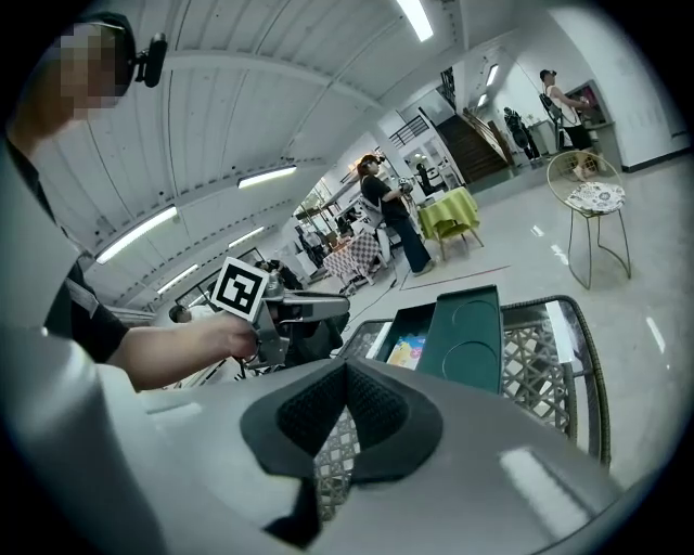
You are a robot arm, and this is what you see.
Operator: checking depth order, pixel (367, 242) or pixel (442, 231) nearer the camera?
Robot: pixel (442, 231)
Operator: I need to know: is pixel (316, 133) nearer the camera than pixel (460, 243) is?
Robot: no
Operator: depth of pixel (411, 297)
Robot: 175 centimeters
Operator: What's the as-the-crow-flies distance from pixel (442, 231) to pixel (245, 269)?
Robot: 224 centimeters
